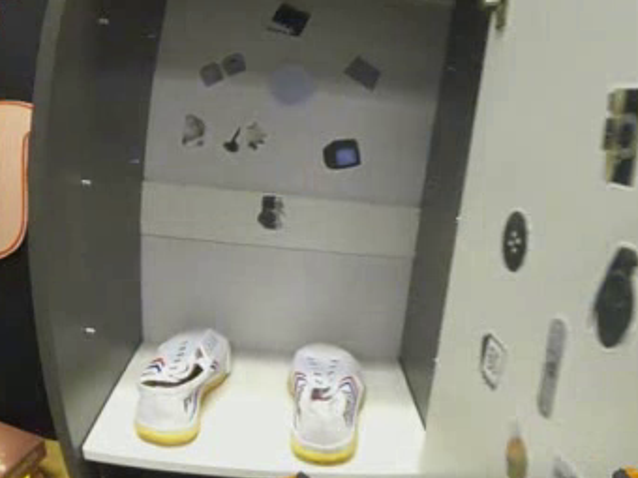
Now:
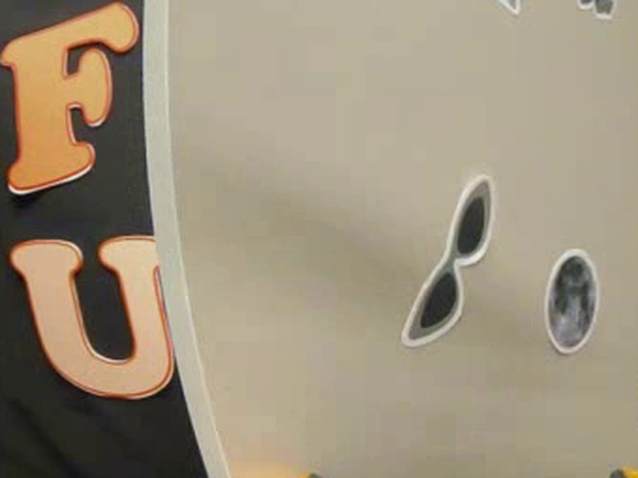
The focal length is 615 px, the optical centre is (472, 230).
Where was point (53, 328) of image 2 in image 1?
out of view
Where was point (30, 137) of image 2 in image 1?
out of view
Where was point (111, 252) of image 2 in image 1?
out of view
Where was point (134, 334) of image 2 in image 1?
out of view
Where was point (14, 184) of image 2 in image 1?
out of view
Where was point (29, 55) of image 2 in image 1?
out of view
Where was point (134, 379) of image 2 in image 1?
out of view
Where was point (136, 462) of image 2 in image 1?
out of view
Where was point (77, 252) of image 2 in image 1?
out of view
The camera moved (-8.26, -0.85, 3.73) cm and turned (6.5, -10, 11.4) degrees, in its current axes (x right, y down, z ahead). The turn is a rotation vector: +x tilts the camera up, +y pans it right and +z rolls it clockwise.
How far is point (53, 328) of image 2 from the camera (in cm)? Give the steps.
Match in image 1: out of view, so can't triangulate
Estimated depth ≈ 71.1 cm
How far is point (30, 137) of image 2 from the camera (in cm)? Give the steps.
Match in image 1: out of view, so can't triangulate
Estimated depth ≈ 68.6 cm
